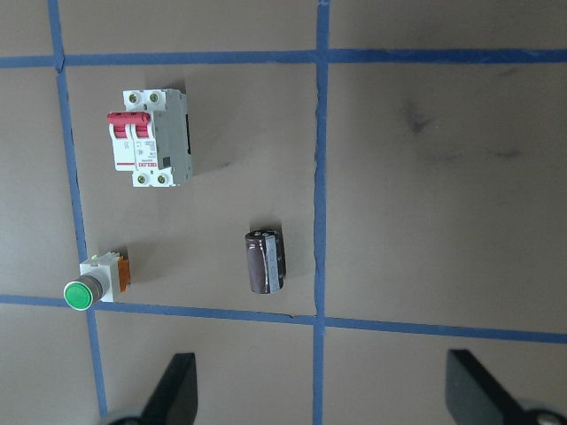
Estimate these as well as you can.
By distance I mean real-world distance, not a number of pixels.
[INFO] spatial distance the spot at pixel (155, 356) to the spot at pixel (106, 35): 32.6 cm
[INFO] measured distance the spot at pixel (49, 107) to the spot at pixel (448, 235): 39.4 cm
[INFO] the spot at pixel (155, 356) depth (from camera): 44.5 cm
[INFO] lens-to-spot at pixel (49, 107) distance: 39.3 cm
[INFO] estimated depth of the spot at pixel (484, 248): 36.4 cm
